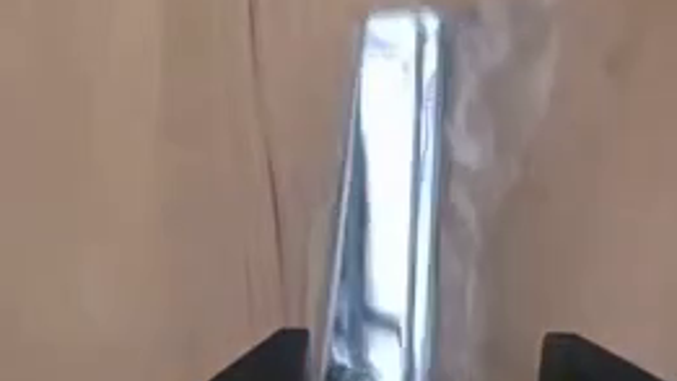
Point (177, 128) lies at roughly 14.9 centimeters from the camera.
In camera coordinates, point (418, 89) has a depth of 13.7 centimeters.
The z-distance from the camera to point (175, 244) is 14.3 centimeters.
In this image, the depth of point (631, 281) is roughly 12.8 centimeters.
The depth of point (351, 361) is 12.4 centimeters.
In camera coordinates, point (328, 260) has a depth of 13.7 centimeters.
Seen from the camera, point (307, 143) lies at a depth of 14.4 centimeters.
